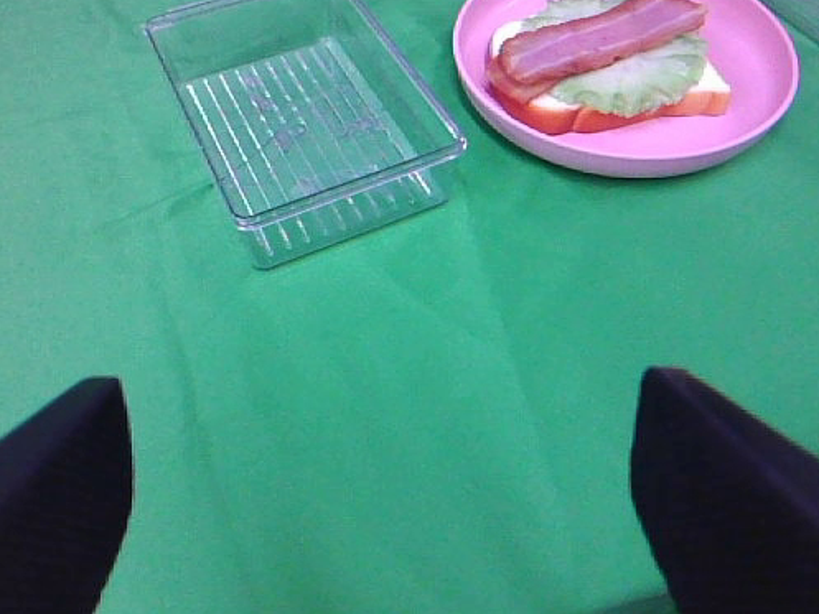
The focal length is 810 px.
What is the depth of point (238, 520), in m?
0.36
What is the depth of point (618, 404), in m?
0.39
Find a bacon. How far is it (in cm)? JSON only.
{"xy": [538, 58], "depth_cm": 50.3}
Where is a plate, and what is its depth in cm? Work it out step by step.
Pixel: (750, 45)
Opposite edges: (457, 62), (798, 62)
Span in pixels = 798 − 457 = 341 px
Actual span ≈ 20.7 cm
Distance from the camera = focal length × actual span ÷ span in pixels = 810 × 20.7 ÷ 341 = 49.2 cm
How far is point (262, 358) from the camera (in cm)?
40.8
